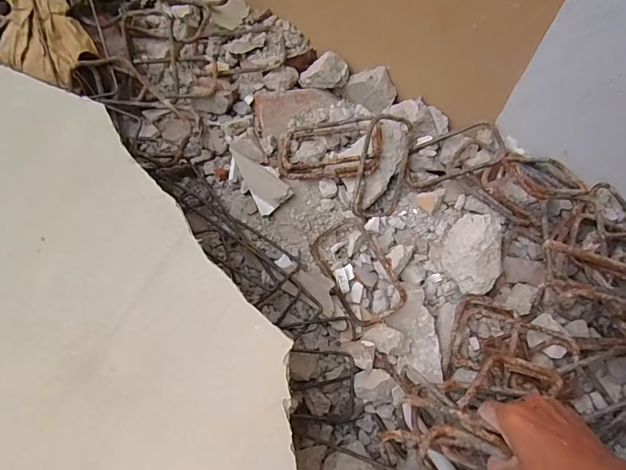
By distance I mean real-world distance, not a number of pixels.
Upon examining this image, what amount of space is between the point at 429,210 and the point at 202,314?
0.389 meters

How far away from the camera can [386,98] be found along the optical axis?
69.6 centimetres

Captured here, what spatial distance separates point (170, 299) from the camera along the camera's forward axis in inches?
15.73

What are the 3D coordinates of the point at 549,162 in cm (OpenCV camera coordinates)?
(36.7, -11.3, 64.4)

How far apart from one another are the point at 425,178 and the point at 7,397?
1.935 ft

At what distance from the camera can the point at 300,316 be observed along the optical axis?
574 mm

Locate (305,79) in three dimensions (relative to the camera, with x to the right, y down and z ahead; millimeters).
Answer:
(-12, -263, 722)

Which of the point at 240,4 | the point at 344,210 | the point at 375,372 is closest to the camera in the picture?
the point at 375,372

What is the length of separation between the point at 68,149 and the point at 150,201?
0.123m

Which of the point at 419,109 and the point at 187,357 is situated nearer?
the point at 187,357

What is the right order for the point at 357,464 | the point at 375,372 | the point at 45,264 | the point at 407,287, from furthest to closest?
the point at 407,287 → the point at 375,372 → the point at 357,464 → the point at 45,264

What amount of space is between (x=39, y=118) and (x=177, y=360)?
0.314 m

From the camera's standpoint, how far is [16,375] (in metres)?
0.387

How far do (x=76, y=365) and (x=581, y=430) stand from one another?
1.419 ft

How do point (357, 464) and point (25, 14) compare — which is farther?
point (25, 14)

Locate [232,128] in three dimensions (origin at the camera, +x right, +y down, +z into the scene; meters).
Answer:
(-0.126, -0.168, 0.674)

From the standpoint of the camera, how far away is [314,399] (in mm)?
526

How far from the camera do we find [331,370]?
55.5cm

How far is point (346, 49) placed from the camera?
0.815m

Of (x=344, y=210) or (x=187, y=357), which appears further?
(x=344, y=210)

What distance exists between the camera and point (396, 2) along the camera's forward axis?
0.730 metres

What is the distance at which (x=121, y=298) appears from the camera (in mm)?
405

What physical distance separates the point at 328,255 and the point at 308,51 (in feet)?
1.211
